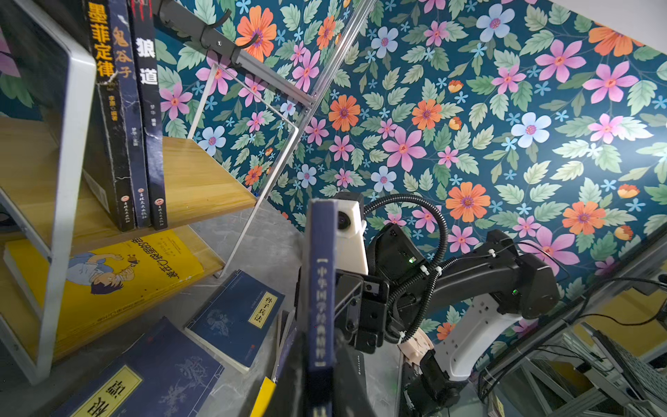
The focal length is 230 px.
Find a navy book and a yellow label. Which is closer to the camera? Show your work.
Navy book: at (230, 326), depth ~ 44.7 cm
Yellow label: at (260, 313), depth ~ 50.1 cm
Depths: 44.7 < 50.1
Closer: navy book
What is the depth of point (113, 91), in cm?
16.3
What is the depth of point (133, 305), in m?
0.350
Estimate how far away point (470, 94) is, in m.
0.698
